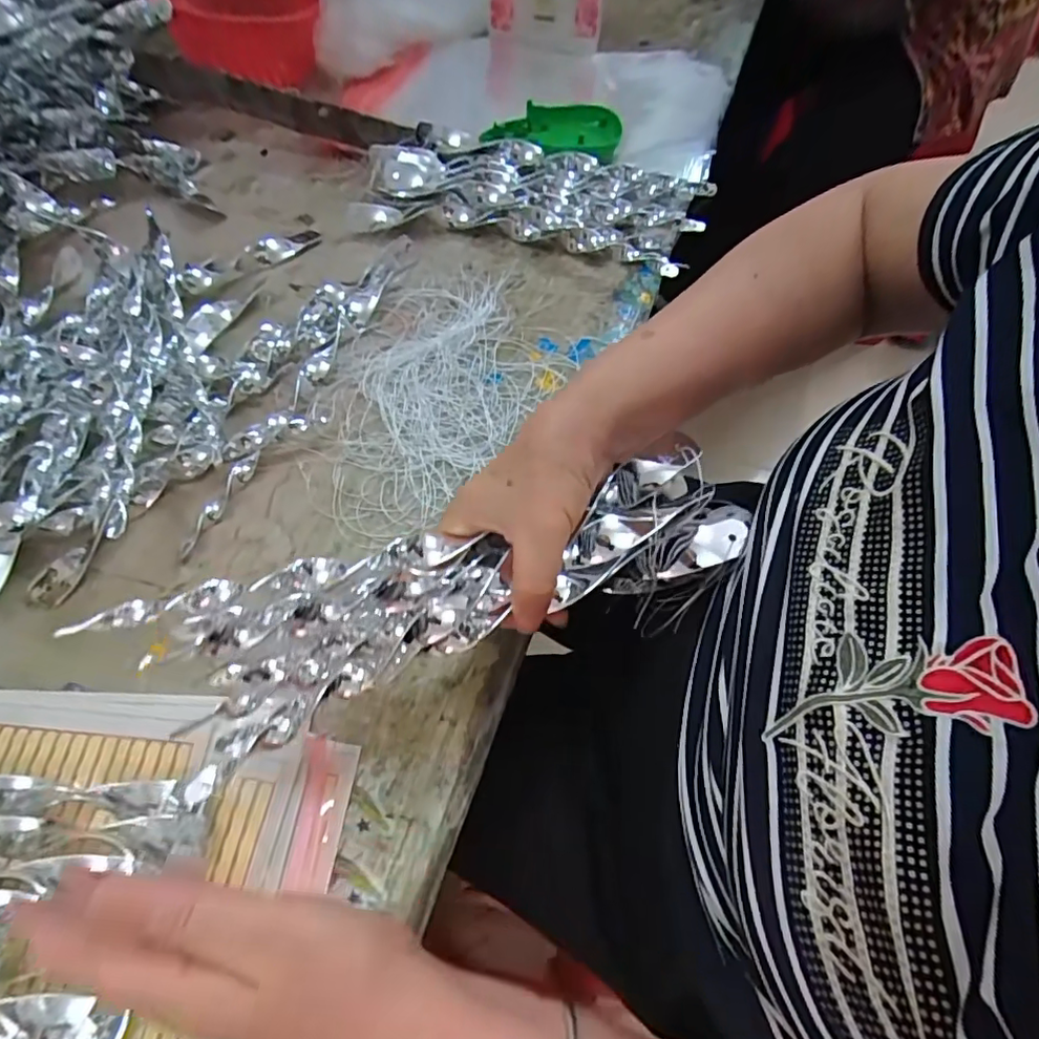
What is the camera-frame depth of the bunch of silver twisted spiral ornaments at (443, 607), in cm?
29.6
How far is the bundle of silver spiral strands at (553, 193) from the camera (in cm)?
55.4
